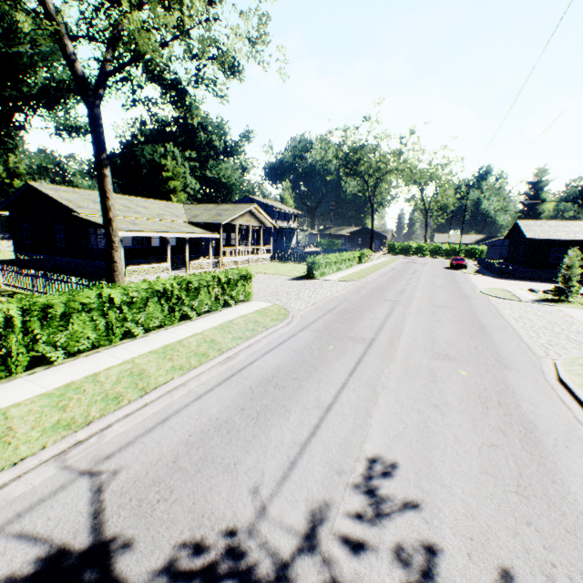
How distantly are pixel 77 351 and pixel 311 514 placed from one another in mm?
8165

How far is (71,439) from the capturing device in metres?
4.95

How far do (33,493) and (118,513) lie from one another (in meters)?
1.36

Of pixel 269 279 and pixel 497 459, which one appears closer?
pixel 497 459

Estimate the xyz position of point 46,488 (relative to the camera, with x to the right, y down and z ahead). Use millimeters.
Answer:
(-3478, 2804, 4145)

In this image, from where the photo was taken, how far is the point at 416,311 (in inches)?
599

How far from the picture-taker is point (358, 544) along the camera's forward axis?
3568 millimetres

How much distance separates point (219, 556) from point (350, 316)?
36.5 feet

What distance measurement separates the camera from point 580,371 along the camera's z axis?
8.62 meters

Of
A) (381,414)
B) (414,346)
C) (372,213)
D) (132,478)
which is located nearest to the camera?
(132,478)

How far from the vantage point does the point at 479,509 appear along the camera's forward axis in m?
4.11

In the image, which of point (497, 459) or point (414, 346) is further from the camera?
point (414, 346)

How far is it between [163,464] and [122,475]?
1.87ft

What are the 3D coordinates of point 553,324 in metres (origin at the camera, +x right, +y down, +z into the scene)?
(12.33, 1.56, 13.72)

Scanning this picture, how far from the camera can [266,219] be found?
35531mm

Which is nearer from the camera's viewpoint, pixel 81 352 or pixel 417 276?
pixel 81 352

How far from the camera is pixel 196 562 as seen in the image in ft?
10.8

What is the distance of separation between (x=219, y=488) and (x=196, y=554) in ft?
2.92

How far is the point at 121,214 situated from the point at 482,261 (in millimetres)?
47494

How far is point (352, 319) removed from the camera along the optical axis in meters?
13.3

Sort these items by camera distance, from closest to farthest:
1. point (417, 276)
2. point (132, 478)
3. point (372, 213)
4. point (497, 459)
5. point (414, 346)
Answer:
point (132, 478) < point (497, 459) < point (414, 346) < point (417, 276) < point (372, 213)

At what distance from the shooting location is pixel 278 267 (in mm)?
32812

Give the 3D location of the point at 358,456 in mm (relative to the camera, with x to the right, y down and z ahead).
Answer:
(1147, 2832, 4992)
